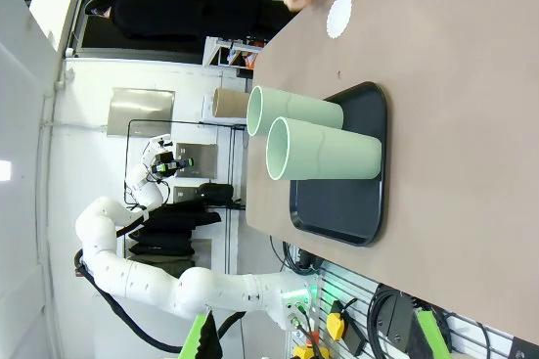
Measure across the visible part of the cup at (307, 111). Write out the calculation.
True size ≈ 17.1 cm
Opposite edges: (247, 111), (341, 111)
Size in the image = 341 − 247 = 94 px
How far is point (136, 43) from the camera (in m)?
3.662
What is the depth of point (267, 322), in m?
3.615
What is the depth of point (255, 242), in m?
3.918
